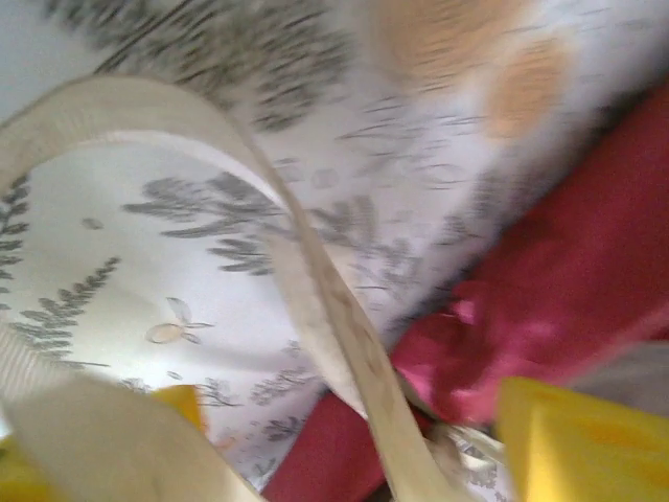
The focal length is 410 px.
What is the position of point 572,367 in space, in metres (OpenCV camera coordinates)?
(0.067, 0.033, 0.116)

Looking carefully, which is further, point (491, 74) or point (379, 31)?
point (491, 74)

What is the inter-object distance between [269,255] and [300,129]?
0.036m

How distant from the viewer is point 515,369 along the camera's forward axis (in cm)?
12.5

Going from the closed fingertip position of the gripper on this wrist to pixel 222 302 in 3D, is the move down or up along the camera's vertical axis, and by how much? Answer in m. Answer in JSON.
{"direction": "up", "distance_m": 0.021}

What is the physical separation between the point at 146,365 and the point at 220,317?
0.024m

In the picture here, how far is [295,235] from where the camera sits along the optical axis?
103mm

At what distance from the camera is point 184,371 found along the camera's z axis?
4.83 inches

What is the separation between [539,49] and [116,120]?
9.9cm

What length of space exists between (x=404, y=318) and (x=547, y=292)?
6.4cm

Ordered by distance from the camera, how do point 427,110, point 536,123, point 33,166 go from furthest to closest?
1. point 536,123
2. point 427,110
3. point 33,166

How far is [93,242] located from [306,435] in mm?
143

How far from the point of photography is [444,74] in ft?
0.304

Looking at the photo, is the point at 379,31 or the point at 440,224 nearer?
the point at 379,31

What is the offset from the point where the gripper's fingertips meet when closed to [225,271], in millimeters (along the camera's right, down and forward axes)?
(-30, -29, 8)

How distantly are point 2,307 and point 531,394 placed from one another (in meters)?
0.105

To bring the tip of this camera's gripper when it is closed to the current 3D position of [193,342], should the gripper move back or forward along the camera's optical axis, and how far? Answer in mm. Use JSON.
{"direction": "forward", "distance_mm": 22}

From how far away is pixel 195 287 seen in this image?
101mm

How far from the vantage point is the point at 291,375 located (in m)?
0.159

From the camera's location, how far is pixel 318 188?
0.098 meters

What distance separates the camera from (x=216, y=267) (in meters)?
0.099

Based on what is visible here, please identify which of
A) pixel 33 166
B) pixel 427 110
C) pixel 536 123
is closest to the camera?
pixel 33 166

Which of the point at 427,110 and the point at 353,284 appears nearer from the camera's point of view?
the point at 427,110

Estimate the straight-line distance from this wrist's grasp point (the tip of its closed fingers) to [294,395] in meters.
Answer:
0.086

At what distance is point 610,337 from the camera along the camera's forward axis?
0.359 feet

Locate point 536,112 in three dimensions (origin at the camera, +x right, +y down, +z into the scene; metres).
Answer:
(0.058, -0.041, 0.119)

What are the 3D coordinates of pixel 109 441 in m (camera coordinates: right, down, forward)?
(-0.039, 0.033, 0.069)
